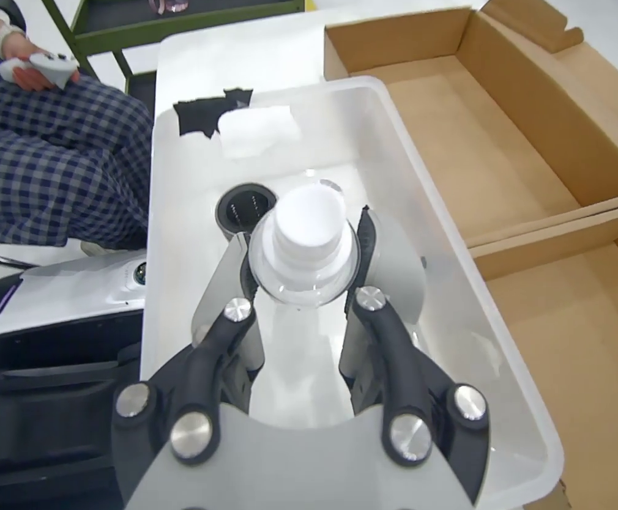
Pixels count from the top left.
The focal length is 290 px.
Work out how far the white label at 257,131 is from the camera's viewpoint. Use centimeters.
Around 25.9 centimeters.
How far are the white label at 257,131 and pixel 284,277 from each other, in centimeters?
roughly 20.4 centimeters
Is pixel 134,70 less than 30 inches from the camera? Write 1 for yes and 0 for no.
0
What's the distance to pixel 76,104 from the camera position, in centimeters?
The depth is 49.6 centimeters.
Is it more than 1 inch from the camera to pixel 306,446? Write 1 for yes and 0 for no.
1
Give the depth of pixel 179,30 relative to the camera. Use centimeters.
I'd say 75.3 centimeters.
